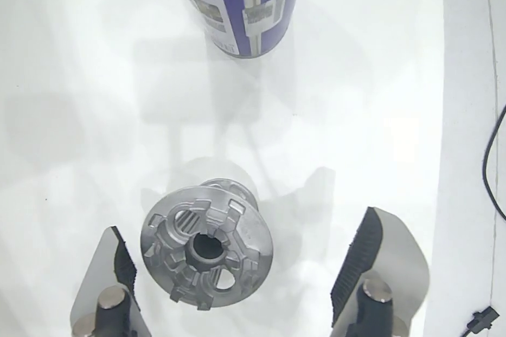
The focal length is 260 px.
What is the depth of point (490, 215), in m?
0.693
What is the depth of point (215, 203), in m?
0.108
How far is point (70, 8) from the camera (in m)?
0.133
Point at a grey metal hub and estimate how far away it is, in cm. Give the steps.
Location: (206, 243)
Opposite edges: (145, 266), (266, 226)
Apparent span = √((266 − 145)² + (266 − 226)²) = 127 px
Actual span ≈ 5.8 cm
Distance = focal length × actual span / apparent span = 260 × 5.8 / 127 = 11.9 cm
